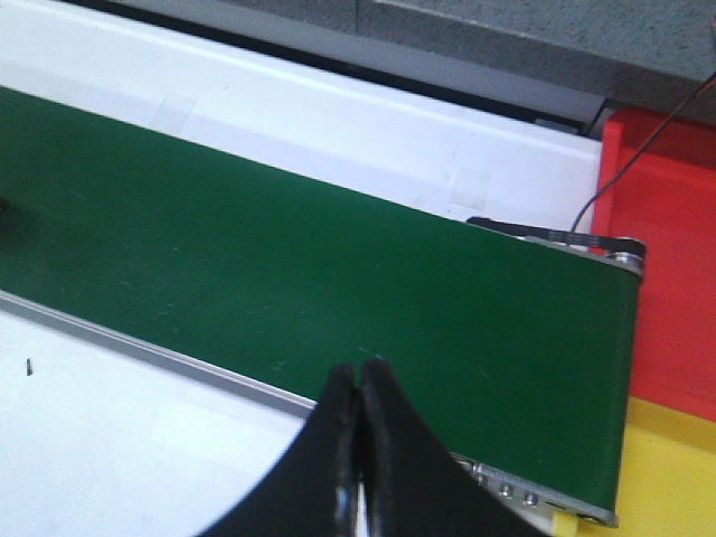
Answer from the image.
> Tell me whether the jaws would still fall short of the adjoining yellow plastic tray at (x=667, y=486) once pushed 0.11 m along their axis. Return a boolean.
true
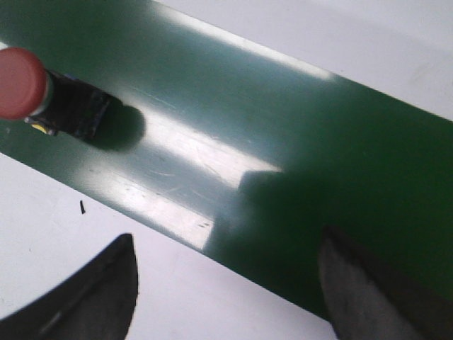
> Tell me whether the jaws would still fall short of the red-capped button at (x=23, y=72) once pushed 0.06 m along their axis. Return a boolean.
true
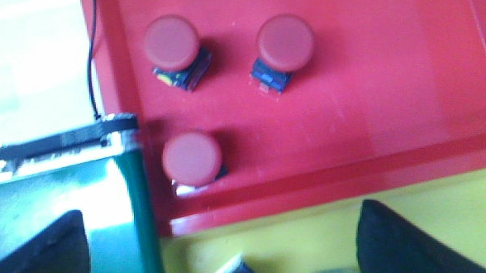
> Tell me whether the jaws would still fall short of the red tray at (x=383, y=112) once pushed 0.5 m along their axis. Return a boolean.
false
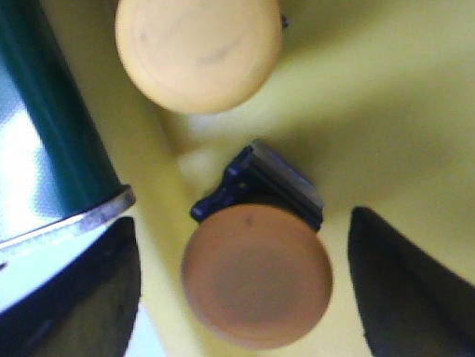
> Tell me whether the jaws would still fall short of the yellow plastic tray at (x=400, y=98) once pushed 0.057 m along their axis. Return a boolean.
true
